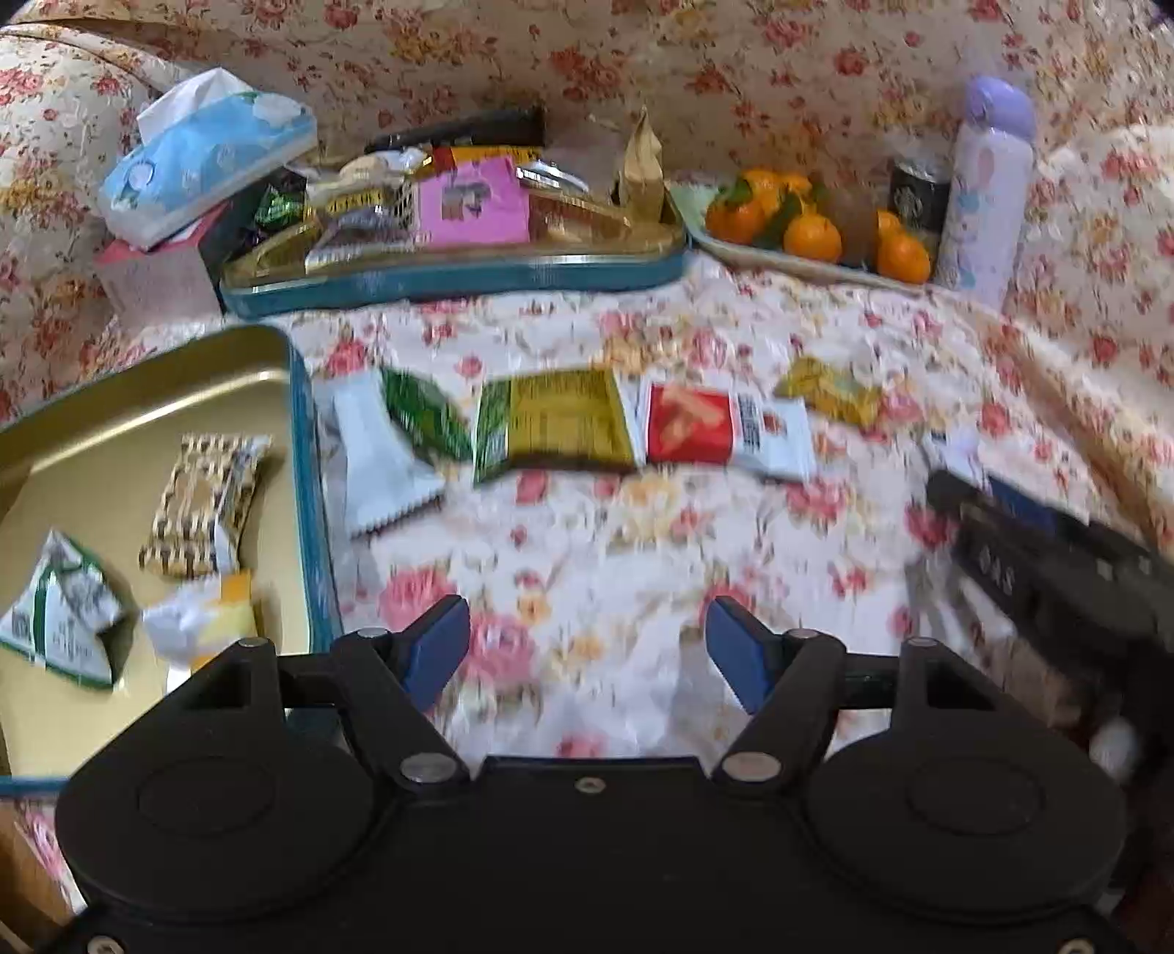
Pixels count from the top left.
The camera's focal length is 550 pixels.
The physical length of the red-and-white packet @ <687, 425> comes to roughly 3.0 inches.
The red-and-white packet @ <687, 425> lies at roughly 8.9 inches from the camera.
